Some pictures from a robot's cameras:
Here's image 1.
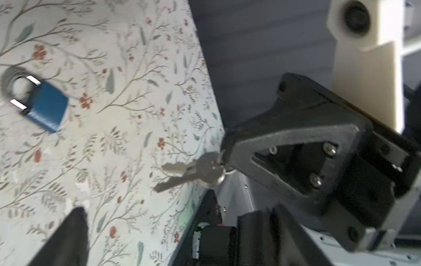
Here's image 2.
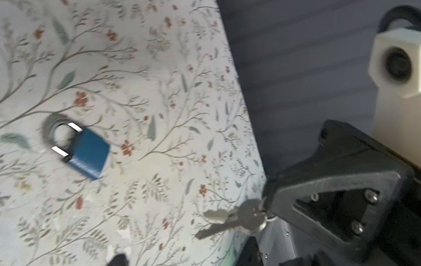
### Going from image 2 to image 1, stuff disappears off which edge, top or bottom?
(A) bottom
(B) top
(B) top

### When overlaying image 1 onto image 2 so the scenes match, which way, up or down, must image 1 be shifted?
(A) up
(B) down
(B) down

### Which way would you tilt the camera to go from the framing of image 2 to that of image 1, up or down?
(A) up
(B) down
(B) down

